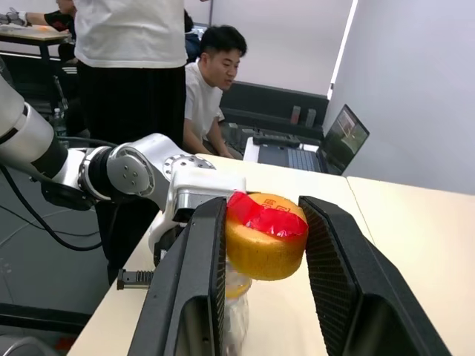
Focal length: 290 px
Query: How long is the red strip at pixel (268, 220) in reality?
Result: about 2.6 centimeters
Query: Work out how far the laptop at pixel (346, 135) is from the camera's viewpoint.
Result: about 93.1 centimeters
